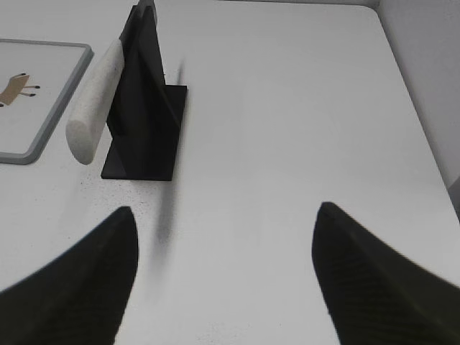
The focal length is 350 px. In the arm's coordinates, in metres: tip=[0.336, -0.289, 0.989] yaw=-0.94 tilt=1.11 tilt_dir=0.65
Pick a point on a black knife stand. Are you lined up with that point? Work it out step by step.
Black knife stand: pixel (143, 107)
Going straight down, the gripper lands: below the image
Gap right in the image ≈ -0.088 m
Gap up in the image ≈ 0.220 m
Image right, in the arm's axes = (cos(yaw), sin(yaw)) = (cos(-0.94), sin(-0.94)) = (0.590, -0.808)
Image up, in the arm's axes = (-sin(yaw), cos(yaw)) = (0.808, 0.590)
Move = gap right × image right + gap up × image up = -0.088 × (0.590, -0.808) + 0.220 × (0.808, 0.590) = (0.126, 0.201) m
Target = tip + move = (0.336, -0.289) + (0.126, 0.201) = (0.462, -0.088) m
Length of the move = √(0.126² + 0.201²) = 0.237 m
Lined up (within 0.02 m)? 0.237 ≥ 0.02, so no
